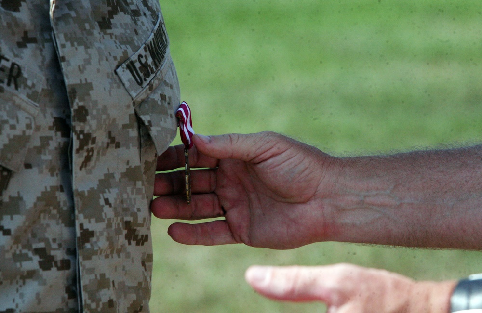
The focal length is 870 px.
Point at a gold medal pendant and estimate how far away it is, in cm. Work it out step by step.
Location: (186, 141)
Opposite edges: (182, 101), (189, 203)
Apparent span = √((189 − 182)² + (203 − 101)²) = 102 px
True span ≈ 9.3 cm
Distance from the camera = focal length × true span / apparent span = 870 × 9.3 / 102 = 79.3 cm
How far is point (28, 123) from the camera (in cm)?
65.9
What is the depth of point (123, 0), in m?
0.720
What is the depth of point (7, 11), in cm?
65.5
